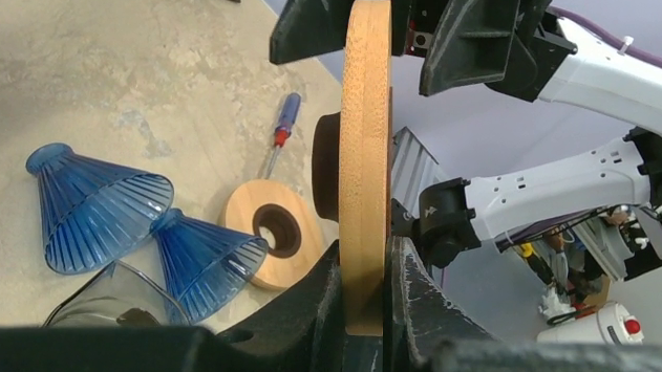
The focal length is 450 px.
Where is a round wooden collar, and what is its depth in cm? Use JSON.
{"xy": [364, 129], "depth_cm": 11.4}
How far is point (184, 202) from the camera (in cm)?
42.8
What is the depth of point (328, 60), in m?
0.77
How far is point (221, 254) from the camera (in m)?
0.38
